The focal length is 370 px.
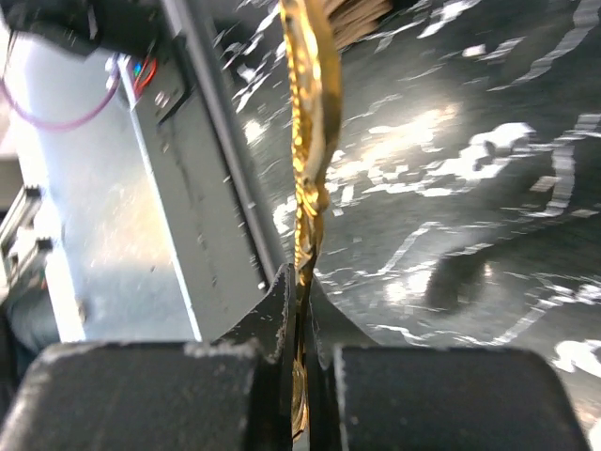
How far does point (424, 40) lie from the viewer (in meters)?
0.24

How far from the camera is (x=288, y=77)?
31.4 centimetres

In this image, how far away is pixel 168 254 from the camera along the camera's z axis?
44.4 cm

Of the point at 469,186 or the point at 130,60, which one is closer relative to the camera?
the point at 469,186

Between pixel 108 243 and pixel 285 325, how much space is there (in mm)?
533

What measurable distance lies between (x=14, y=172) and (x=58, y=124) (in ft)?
2.47

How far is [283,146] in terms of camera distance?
32.4cm

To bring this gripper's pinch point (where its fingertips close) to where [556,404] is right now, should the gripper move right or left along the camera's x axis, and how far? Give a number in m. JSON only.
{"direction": "right", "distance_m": 0.023}

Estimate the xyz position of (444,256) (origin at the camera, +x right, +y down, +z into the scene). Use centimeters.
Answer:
(9.4, 1.8, 24.6)

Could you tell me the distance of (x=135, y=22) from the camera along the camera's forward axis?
15.26 inches

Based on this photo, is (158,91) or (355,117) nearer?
(355,117)

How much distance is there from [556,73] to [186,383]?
0.24 metres

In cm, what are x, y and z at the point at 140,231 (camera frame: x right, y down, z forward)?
(-21.6, 0.3, 48.2)

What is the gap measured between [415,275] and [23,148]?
0.84 m

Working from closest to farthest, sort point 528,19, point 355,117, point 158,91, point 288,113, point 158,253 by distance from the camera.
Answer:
point 528,19 < point 355,117 < point 288,113 < point 158,91 < point 158,253

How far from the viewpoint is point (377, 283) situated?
0.912 feet

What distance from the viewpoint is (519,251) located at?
8.59 inches

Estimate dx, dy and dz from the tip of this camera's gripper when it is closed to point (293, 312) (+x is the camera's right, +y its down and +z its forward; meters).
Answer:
(-0.001, 0.005, -0.042)

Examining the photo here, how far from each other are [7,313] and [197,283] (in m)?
0.88

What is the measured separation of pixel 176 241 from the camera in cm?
42.8

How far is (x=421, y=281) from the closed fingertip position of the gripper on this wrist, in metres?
0.14

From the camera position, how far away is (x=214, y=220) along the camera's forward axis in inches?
15.16

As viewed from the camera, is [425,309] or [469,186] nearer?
[469,186]

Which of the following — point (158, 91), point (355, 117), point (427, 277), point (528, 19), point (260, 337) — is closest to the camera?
point (260, 337)

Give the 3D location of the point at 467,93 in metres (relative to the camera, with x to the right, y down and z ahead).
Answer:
(0.102, -0.085, 0.228)

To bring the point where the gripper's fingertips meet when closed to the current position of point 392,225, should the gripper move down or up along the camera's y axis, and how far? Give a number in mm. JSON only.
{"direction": "up", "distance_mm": 22}

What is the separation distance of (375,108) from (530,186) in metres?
0.12
